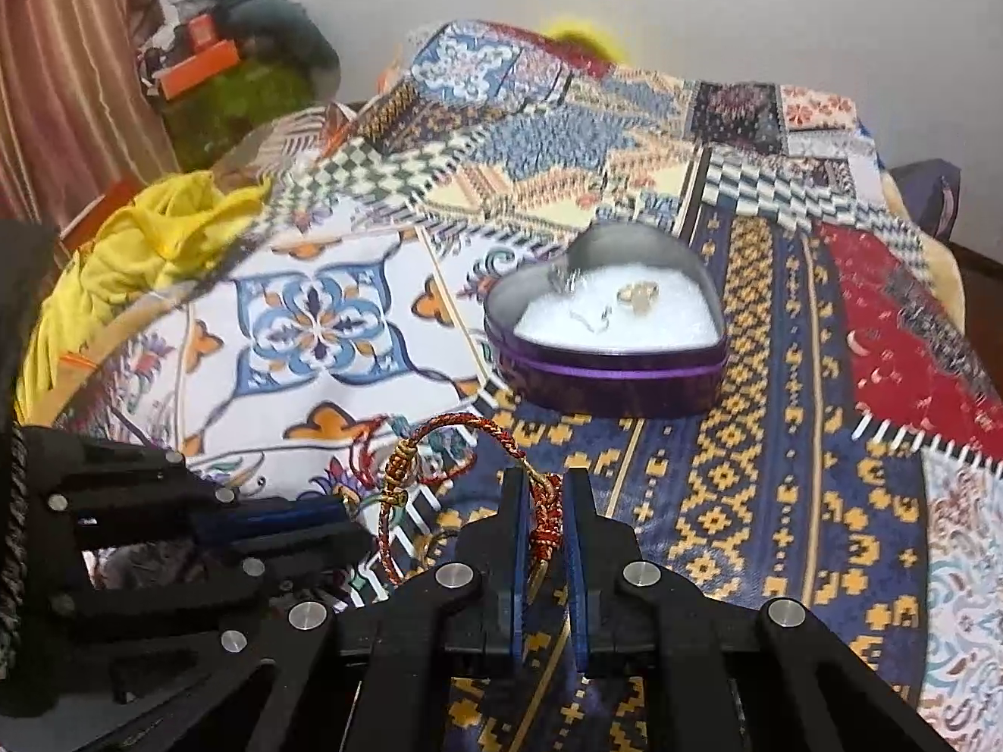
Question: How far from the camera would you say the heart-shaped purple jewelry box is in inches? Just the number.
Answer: 6.6

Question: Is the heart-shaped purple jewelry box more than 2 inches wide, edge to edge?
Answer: yes

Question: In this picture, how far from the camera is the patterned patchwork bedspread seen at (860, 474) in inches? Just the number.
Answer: 5.8

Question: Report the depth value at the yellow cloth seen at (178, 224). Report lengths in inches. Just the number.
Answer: 19.3

